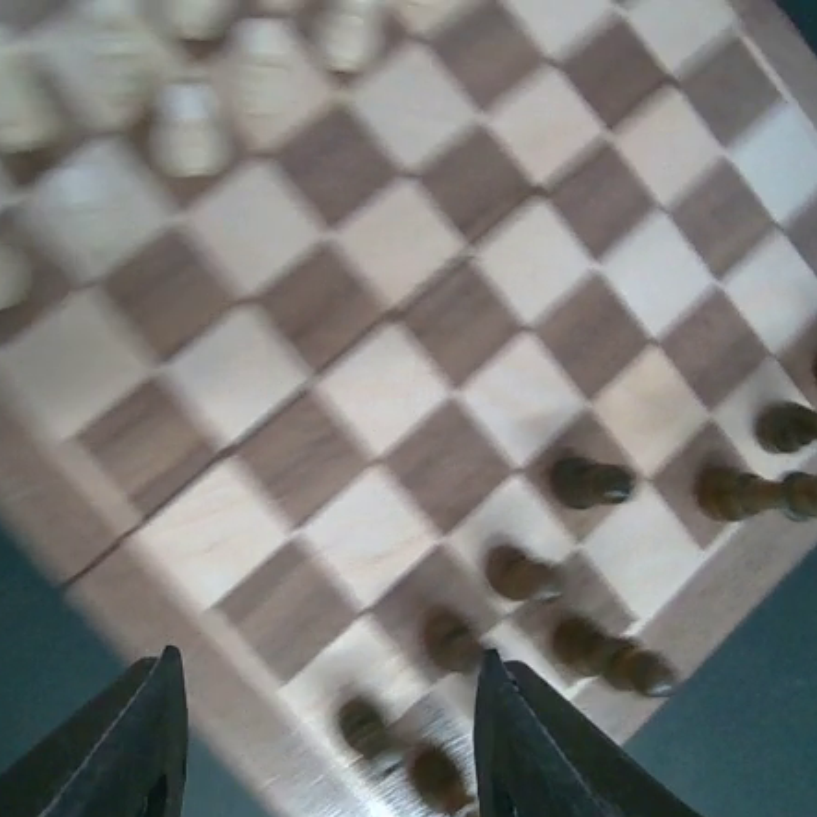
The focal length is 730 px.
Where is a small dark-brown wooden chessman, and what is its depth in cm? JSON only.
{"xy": [729, 497], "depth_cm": 21.3}
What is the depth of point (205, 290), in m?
0.199
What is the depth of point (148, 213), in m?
0.197
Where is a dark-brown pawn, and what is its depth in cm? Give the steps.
Position in the image: (450, 644)
Edge pixels: (452, 611), (452, 672)
Span in pixels = 672 - 611 = 61 px
Physical span ≈ 1.7 cm
Distance from the camera = focal length · physical span / span in pixels = 730 · 1.7 / 61 = 20.3 cm
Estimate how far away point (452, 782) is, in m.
0.197
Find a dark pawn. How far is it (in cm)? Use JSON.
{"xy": [587, 484], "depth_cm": 19.9}
